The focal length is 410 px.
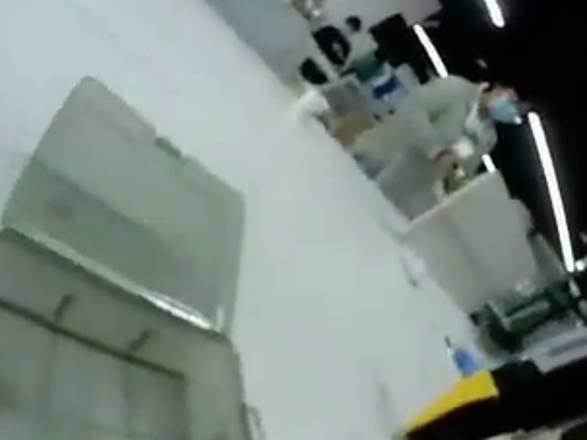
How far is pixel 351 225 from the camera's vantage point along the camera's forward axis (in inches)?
34.99

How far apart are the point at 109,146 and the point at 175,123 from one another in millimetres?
244

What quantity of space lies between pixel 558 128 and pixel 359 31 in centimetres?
248.4

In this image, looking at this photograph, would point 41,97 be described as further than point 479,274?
No

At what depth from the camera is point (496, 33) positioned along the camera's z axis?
4.06 meters

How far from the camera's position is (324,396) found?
38.5 centimetres

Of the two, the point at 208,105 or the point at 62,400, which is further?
the point at 208,105

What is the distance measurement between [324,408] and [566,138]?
473.9cm

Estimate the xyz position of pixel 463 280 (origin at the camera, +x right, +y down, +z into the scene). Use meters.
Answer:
(0.623, 0.214, 1.409)

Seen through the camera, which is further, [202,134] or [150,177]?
[202,134]

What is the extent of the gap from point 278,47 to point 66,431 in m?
1.15

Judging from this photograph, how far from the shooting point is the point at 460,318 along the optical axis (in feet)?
4.70

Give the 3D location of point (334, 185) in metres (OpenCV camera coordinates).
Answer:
(0.094, -0.083, 0.968)

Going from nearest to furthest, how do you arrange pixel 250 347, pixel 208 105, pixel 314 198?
pixel 250 347 → pixel 208 105 → pixel 314 198

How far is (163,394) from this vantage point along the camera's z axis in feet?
0.78

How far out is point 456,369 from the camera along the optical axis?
914 mm

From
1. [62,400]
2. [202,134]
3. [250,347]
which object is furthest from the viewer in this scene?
[202,134]

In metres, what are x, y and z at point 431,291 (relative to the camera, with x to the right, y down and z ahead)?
(0.428, 0.221, 1.223)

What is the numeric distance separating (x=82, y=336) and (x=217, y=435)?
101 mm

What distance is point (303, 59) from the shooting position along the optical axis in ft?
3.91

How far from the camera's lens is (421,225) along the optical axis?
3.885 feet

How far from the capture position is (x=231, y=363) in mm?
244

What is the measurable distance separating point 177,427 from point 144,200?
0.14m
